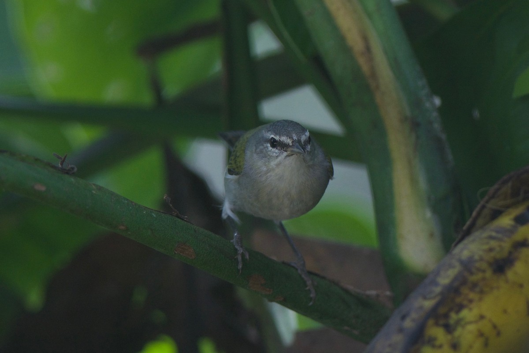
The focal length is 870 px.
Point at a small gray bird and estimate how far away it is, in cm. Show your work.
Position in the image: (274, 178)
Opposite edges: (274, 122), (312, 301)
Size in pixels = √((312 − 274)² + (301 − 122)²) = 183 px
True size ≈ 8.2 cm
Depth = focal length × true size ÷ size in pixels = 870 × 8.2 ÷ 183 = 39.0 cm
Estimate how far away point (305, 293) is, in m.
0.314
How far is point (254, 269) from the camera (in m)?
0.300
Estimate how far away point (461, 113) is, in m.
0.384
